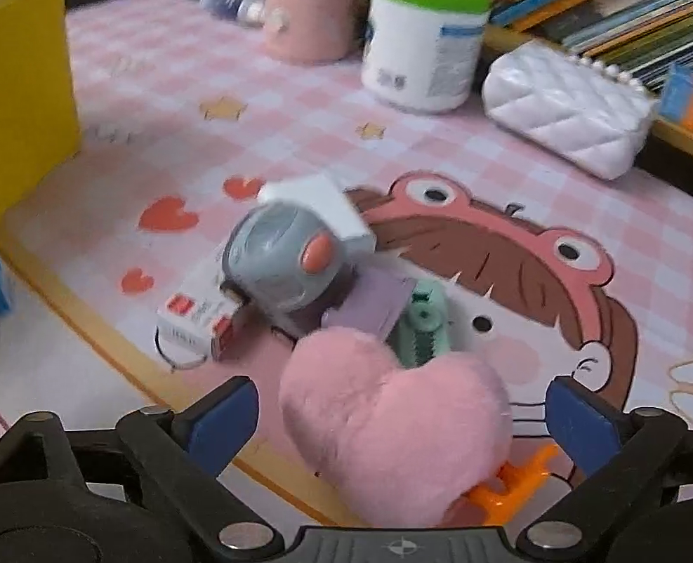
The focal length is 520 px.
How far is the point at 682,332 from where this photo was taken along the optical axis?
25.6cm

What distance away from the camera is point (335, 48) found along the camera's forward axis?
454mm

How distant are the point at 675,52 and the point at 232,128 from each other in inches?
15.67

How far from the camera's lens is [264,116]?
375 millimetres

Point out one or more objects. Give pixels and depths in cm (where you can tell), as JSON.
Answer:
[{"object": "green toy", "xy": [425, 325], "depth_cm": 22.4}, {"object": "orange clip", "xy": [512, 484], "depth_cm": 14.8}, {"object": "grey toy car", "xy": [276, 262], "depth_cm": 19.2}, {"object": "pink plush heart", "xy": [392, 424], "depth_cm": 15.4}, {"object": "white box", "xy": [322, 209]}, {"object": "small red-and-white box", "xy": [193, 316], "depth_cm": 21.7}]

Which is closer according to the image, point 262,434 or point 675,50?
point 262,434

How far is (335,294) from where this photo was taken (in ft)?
0.676

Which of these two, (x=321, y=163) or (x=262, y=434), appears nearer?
(x=262, y=434)

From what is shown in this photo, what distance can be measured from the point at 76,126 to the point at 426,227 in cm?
24.5

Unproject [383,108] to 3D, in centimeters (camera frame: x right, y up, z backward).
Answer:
(2.7, 13.7, -39.9)

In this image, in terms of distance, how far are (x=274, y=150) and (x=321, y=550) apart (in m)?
0.313

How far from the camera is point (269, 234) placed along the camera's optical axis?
194 mm

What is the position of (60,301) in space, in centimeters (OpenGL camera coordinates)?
(-14.3, -1.1, -23.4)

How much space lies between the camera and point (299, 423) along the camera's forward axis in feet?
0.564

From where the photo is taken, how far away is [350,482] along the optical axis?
6.31 inches

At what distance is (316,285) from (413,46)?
0.820 ft

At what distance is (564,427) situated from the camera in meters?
0.123

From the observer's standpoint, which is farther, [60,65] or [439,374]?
[60,65]
